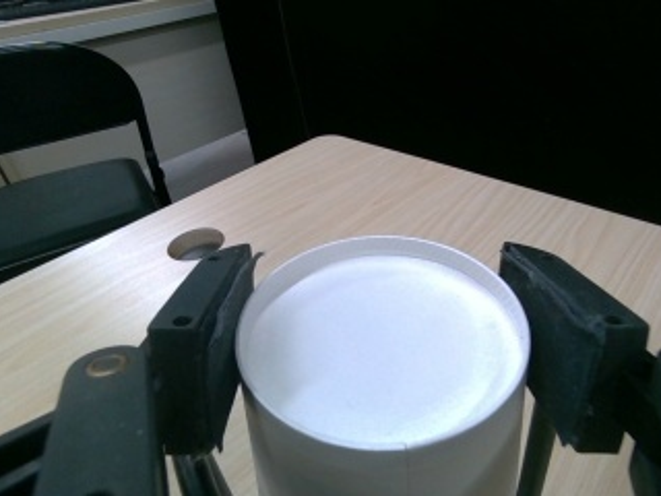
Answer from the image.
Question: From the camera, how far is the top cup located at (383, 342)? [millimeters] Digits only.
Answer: 84

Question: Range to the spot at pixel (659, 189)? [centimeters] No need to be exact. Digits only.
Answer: 88

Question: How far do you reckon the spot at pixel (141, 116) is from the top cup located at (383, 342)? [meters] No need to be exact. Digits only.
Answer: 0.91

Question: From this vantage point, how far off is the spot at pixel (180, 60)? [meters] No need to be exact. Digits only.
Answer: 1.46

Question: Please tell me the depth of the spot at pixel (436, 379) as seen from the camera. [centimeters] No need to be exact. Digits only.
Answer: 8

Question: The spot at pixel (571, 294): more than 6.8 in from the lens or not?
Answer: Nope

